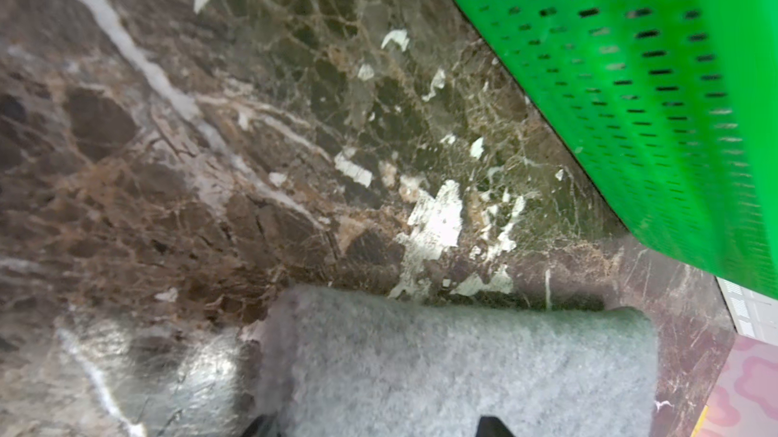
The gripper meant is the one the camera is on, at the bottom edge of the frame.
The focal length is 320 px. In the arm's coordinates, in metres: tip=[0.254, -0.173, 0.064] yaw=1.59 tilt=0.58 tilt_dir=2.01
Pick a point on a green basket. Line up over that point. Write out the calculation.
Green basket: pixel (660, 59)
Spot straight below the gripper: (341, 382)
Error right in the image ≈ 0.087 m
Error up in the image ≈ 0.100 m
Image right, in the arm's axes = (cos(yaw), sin(yaw)) = (cos(1.59), sin(1.59)) = (-0.019, 1.000)
Image up, in the arm's axes = (-sin(yaw), cos(yaw)) = (-1.000, -0.019)
Move = error right * image right + error up * image up = 0.087 * (-0.019, 1.000) + 0.100 * (-1.000, -0.019) = (-0.102, 0.085) m
Goal = tip + move = (0.254, -0.173) + (-0.102, 0.085) = (0.152, -0.088) m
Length of the move = sqrt((-0.102)^2 + 0.085^2) = 0.133 m
Lined up before the move (within 0.02 m)? 0.133 >= 0.02, so no
